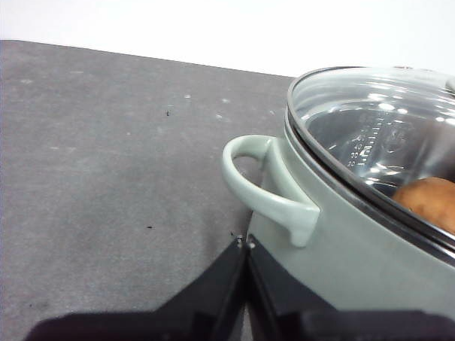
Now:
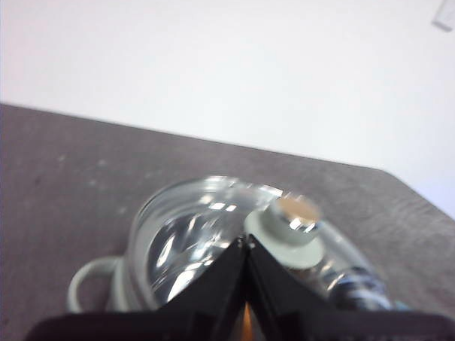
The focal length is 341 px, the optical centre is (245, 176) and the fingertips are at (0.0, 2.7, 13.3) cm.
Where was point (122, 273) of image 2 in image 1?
[283, 149]
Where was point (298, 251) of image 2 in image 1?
out of view
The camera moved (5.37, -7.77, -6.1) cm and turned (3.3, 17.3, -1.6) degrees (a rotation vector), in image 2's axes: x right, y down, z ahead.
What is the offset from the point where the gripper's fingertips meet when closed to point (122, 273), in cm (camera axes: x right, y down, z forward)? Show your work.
Same point in image 1: (283, 149)
Lens distortion: small
Corrected for the turn = (283, 149) rotated by (-3.3, -17.3, 1.6) degrees = (180, 168)
Parallax in y = 168 - 273 = -105 px
Pixels from centre = 168 - 176 = -8 px
Depth = (focal length * move down - pixels from centre * move ahead) / parallax = (341 * (-7.77) - (-8) * (-6.1)) / (-105) = (-2649.57 - 48.8) / (-105) = -2698.37 / (-105) = 25.7 cm
Right of the camera = (x - centre x) * depth / focal length = (122 - 245) * 25.7 / 341 = -9.3 cm
Down from the camera = (y - centre y) * depth / focal length = (273 - 176) * 25.7 / 341 = 7.3 cm
Offset = (right, down, depth) - fingertips = (-9.3, 7.3, 25.7) - (0.0, 2.7, 13.3) = (-9.3, 4.6, 12.4) cm
Would the fingertips close on that exact spot? no
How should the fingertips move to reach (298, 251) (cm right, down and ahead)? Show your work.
Same point in image 1: out of view, so can't triangulate
Depth by eye ≈ 26.3 cm
Right of the camera = (x - centre x) * depth / focal length = (298 - 245) * 26.3 / 341 = 4.1 cm
Down from the camera = (y - centre y) * depth / focal length = (251 - 176) * 26.3 / 341 = 5.8 cm
Offset = (right, down, depth) - fingertips = (4.1, 5.8, 26.3) - (0.0, 2.7, 13.3) = (4.1, 3.1, 13.0) cm
Would the fingertips close on that exact spot? no
